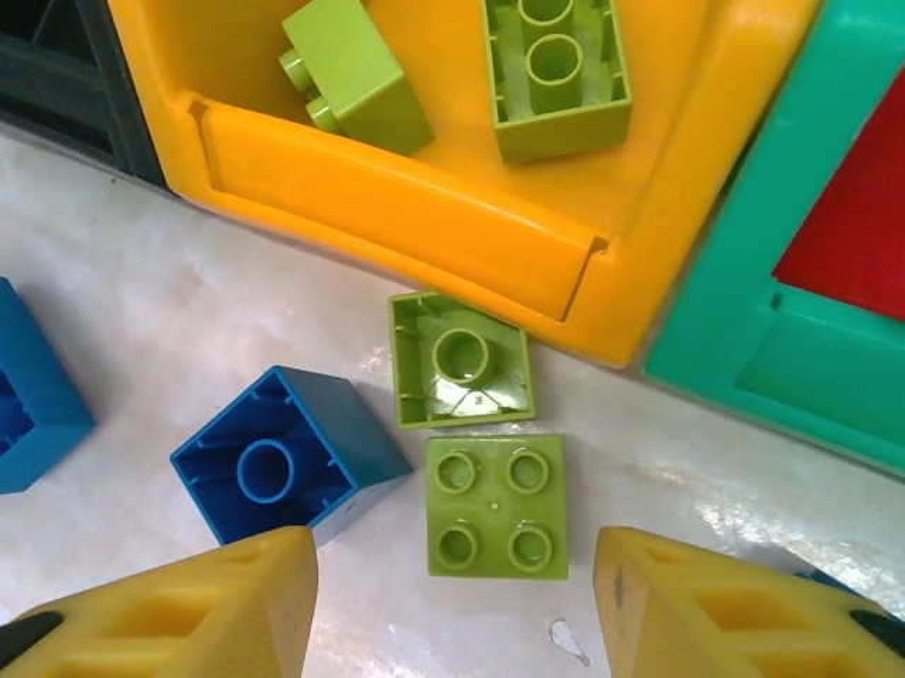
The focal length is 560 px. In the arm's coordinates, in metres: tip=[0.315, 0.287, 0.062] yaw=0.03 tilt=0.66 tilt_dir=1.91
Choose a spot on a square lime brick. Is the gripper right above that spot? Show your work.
Square lime brick: pixel (498, 519)
Going straight down, the gripper lands at: (489, 526)
Gap right in the image ≈ 0.002 m
Gap up in the image ≈ 0.002 m
Image right, in the arm's axes = (cos(yaw), sin(yaw)) = (cos(0.03), sin(0.03)) = (1.000, 0.030)
Image up, in the arm's axes = (-sin(yaw), cos(yaw)) = (-0.030, 1.000)
Move = gap right * image right + gap up * image up = 0.002 * (1.000, 0.030) + 0.002 * (-0.030, 1.000) = (0.002, 0.002) m
Goal = tip + move = (0.315, 0.287) + (0.002, 0.002) = (0.317, 0.289) m
Distance to move = sqrt(0.002^2 + 0.002^2) = 0.003 m
Lined up (within 0.02 m)? 0.003 < 0.02, so yes
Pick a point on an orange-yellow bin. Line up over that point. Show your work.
Orange-yellow bin: pixel (570, 246)
Going straight down, the gripper lands at: (489, 526)
Gap right in the image ≈ 0.021 m
Gap up in the image ≈ 0.054 m
Image right, in the arm's axes = (cos(yaw), sin(yaw)) = (cos(0.03), sin(0.03)) = (1.000, 0.030)
Image up, in the arm's axes = (-sin(yaw), cos(yaw)) = (-0.030, 1.000)
Move = gap right * image right + gap up * image up = 0.021 * (1.000, 0.030) + 0.054 * (-0.030, 1.000) = (0.019, 0.055) m
Goal = tip + move = (0.315, 0.287) + (0.019, 0.055) = (0.334, 0.342) m
Distance to move = sqrt(0.019^2 + 0.055^2) = 0.058 m
Lined up before the move (within 0.02 m)? 0.058 >= 0.02, so no
